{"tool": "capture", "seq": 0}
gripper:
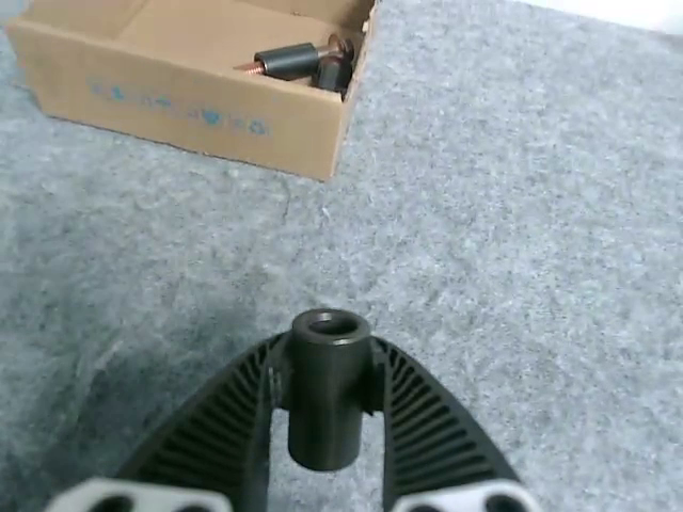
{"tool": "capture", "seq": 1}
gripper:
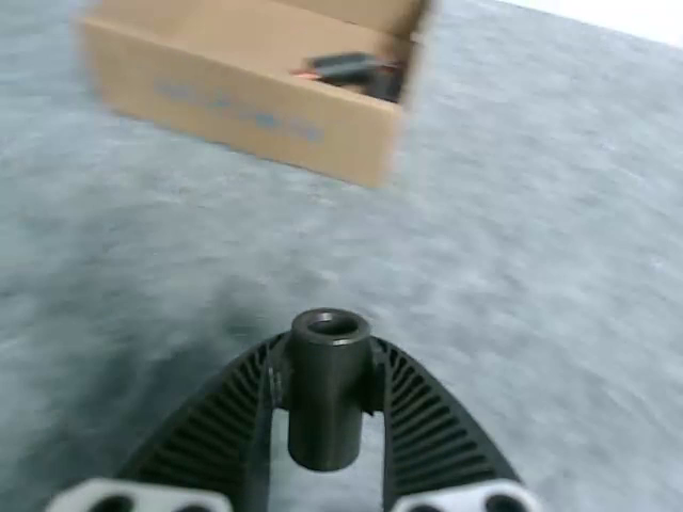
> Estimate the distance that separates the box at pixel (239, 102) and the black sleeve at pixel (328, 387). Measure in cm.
approx. 16.1 cm
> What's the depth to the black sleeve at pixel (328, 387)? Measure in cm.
approx. 11.2 cm
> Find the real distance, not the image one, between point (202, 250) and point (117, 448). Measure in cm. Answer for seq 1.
approx. 8.5 cm
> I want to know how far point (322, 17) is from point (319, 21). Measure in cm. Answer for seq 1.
approx. 0.6 cm
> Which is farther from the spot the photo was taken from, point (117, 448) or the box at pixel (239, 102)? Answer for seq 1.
the box at pixel (239, 102)
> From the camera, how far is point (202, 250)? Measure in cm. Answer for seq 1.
approx. 21.3 cm
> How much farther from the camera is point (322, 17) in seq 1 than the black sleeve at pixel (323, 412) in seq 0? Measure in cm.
21.6 cm
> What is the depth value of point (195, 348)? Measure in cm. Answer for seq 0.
approx. 18.8 cm
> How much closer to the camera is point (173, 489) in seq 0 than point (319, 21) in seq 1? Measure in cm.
25.3 cm
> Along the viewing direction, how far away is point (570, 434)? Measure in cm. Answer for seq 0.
approx. 18.9 cm
